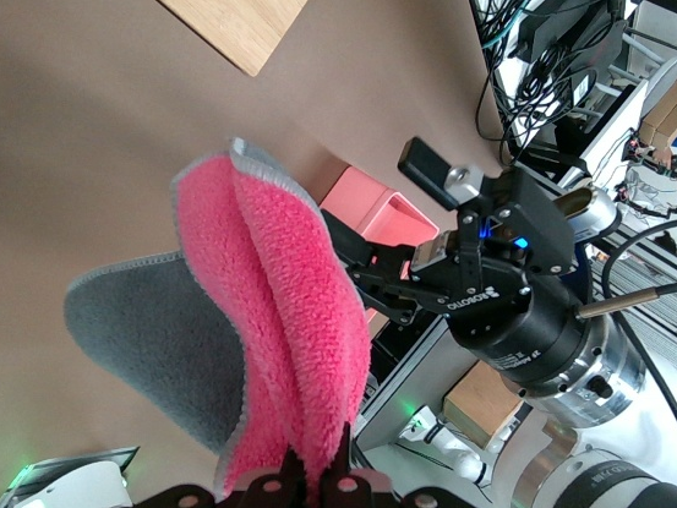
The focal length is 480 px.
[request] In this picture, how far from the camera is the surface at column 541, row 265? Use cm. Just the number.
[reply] 30.2
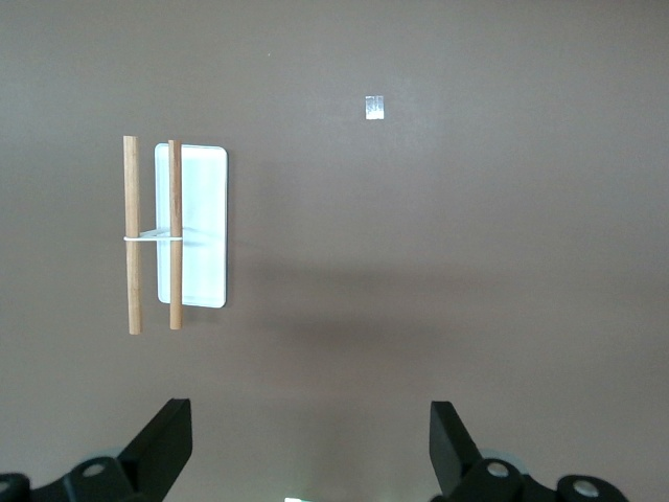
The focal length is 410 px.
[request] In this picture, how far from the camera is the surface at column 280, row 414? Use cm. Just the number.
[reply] 64.3
